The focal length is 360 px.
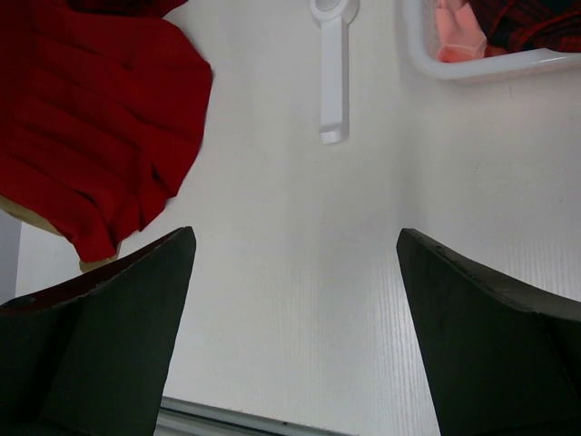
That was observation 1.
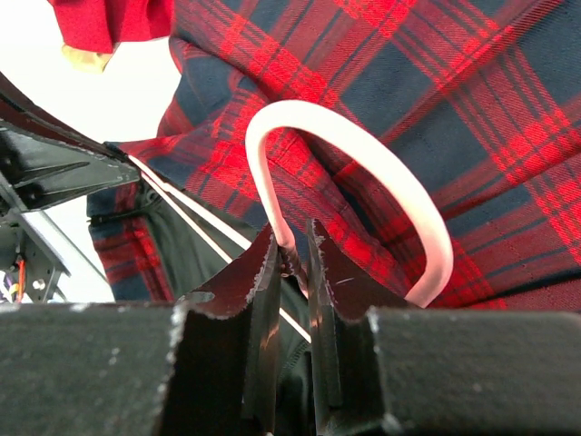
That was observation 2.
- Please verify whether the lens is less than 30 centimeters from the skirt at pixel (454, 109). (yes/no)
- Yes.
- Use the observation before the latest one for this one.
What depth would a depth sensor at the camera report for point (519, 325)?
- About 6.9 centimeters from the camera.
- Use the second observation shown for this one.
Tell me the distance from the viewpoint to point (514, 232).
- Around 19.7 centimeters.
